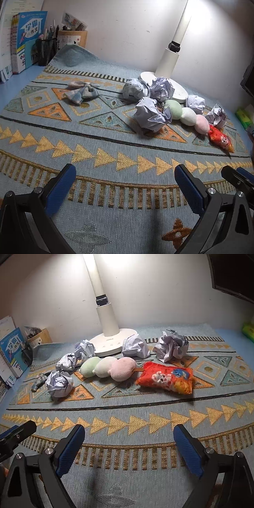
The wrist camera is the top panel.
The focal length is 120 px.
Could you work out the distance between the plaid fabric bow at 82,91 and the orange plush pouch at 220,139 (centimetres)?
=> Roughly 29.4 cm.
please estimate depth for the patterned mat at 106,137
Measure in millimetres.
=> 160 mm or so.
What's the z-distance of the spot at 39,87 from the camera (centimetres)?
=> It's roughly 20.4 cm from the lens.
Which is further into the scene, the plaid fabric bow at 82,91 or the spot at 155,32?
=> Looks like the spot at 155,32.
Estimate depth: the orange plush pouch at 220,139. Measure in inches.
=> Close to 7.9 in.
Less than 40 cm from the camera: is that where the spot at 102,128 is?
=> yes
